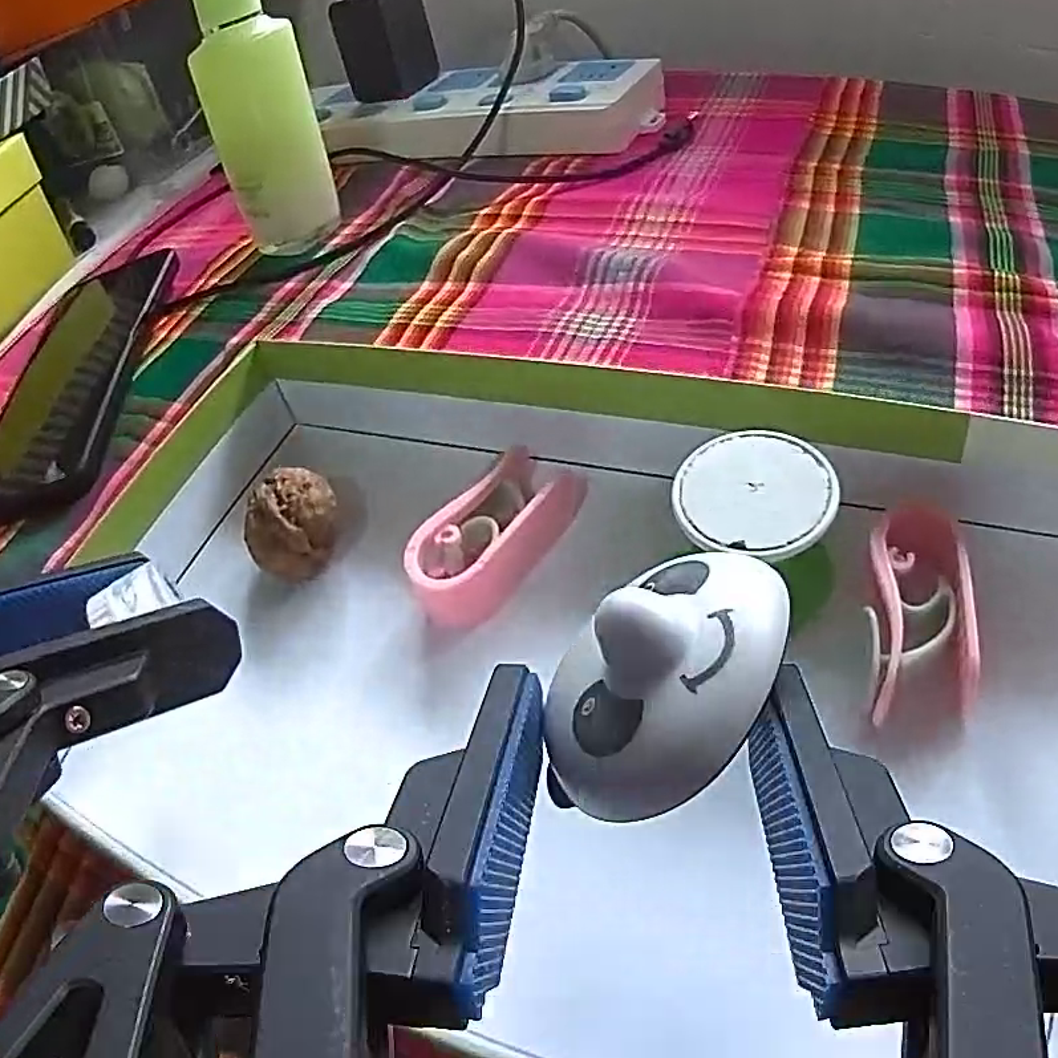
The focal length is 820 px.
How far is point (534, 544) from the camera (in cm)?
19.3
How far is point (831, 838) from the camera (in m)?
0.078
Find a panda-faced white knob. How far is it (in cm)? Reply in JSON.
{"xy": [664, 682], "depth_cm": 10.5}
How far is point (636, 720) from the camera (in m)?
0.104
